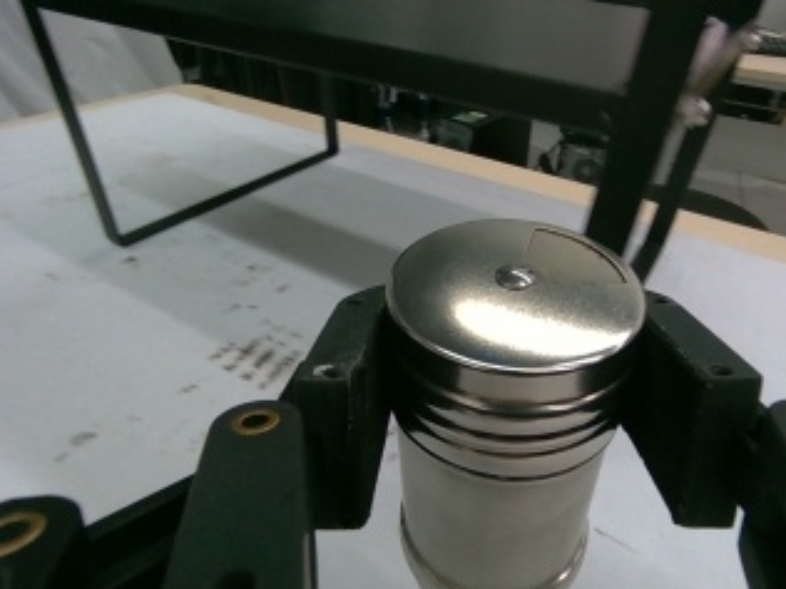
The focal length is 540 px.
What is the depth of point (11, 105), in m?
1.469
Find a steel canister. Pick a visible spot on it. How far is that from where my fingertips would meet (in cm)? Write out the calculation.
Where the fingertips would meet: pixel (495, 328), depth ≈ 11.2 cm
Steel canister: pixel (516, 304), depth ≈ 7.7 cm
Ahead = object depth - fingertip depth = 7.7 - 11.2 = -3.5 cm
Right of the fingertips ≈ 0.0 cm
Down from the fingertips ≈ -0.5 cm
Distance = √(ahead² + right² + down²) = √((-3.5)² + 0.0² + (-0.5)²) = 3.5 cm
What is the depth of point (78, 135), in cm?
30.4
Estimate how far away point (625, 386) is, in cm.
7.9
